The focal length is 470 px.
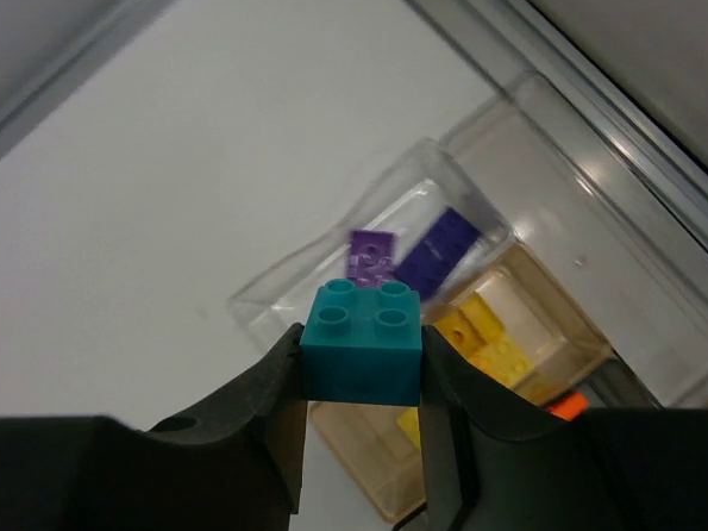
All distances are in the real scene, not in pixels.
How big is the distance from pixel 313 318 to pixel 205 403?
0.051 meters

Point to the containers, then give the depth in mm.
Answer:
[280, 295], 347 mm

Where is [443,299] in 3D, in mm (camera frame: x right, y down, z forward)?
(55, 21, 286)

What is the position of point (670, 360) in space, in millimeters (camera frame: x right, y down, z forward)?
(210, 63, 301)

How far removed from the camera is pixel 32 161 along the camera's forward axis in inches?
15.46

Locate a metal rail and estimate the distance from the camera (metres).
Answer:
[601, 105], 0.340 metres

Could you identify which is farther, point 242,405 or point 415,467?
point 415,467

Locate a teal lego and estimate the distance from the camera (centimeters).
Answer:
(363, 354), 12.3 centimeters

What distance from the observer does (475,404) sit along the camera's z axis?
0.083 metres

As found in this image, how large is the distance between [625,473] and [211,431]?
0.178 feet

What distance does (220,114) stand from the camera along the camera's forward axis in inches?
14.57

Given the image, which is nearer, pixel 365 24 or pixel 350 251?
pixel 350 251

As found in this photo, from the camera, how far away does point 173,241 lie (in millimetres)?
364

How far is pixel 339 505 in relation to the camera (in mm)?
326

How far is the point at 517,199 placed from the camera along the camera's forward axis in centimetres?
32.8

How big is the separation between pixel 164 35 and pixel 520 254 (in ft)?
1.099

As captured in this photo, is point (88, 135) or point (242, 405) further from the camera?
point (88, 135)

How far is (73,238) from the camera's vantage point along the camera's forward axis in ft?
1.239

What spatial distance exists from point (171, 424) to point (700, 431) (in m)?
0.069

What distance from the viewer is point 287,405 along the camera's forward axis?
3.89 inches
